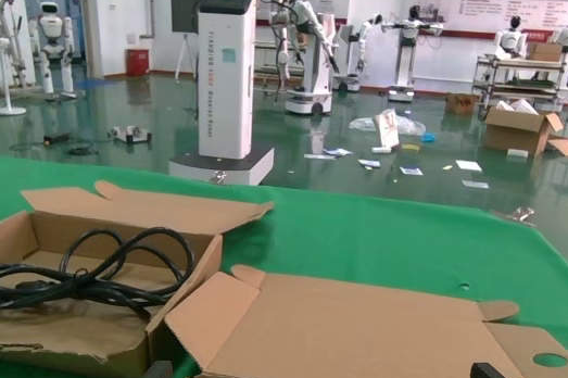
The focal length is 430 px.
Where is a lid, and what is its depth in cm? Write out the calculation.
Pixel: (198, 215)
Edge pixels: (23, 192), (250, 220)
Size in pixels = sqrt((250 - 23)^2 + (220 - 192)^2) = 229 px
Actual size ≈ 30.6 cm
Depth = focal length * actual size / size in pixels = 430 * 30.6 / 229 = 57.5 cm
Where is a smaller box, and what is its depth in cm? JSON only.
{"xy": [539, 51], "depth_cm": 604.5}
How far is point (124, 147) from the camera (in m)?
3.828
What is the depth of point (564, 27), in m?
5.993
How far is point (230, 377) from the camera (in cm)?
28.9
